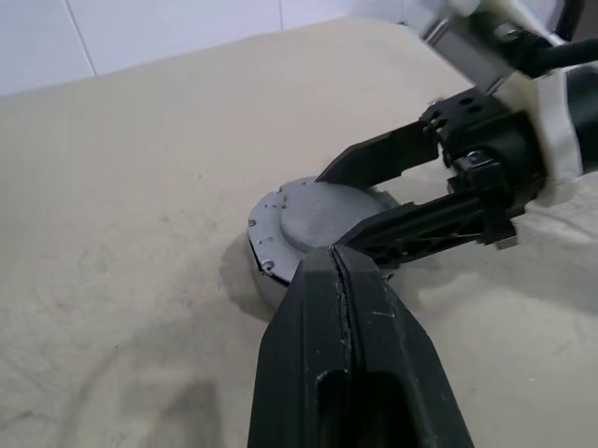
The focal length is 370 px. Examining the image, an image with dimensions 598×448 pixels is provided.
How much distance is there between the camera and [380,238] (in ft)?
0.51

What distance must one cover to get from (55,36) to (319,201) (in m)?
0.55

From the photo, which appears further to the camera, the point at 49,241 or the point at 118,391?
the point at 49,241

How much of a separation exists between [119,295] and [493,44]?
0.22 metres

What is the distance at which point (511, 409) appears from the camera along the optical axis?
149 millimetres

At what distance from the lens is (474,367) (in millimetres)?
163

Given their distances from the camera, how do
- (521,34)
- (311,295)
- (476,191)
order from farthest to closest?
(476,191), (521,34), (311,295)

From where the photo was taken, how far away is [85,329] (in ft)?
0.63

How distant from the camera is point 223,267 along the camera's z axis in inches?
8.74

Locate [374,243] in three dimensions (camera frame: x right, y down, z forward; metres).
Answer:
(0.032, 0.008, 0.156)

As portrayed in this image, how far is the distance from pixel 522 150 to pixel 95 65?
63.2cm

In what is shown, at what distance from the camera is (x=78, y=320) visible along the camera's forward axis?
0.20 meters

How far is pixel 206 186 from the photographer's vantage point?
29.3cm

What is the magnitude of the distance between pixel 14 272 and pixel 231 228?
0.14 meters

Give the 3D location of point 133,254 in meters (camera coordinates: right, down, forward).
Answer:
(-0.107, 0.019, 0.237)

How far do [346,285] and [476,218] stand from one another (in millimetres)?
101

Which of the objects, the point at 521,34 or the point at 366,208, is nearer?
the point at 521,34

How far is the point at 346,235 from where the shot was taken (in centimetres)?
17.1

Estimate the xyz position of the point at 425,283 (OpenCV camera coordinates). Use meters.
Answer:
(0.071, 0.032, 0.203)

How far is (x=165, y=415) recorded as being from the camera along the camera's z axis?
0.16 metres

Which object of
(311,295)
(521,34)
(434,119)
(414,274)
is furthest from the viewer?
(414,274)

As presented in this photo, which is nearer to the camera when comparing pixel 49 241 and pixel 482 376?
pixel 482 376
